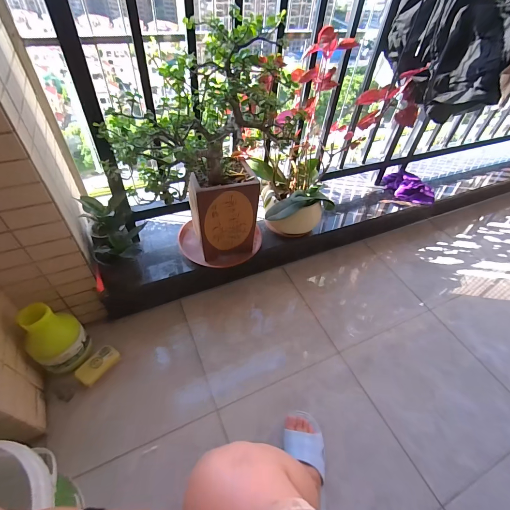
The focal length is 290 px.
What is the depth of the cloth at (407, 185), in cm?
128.6
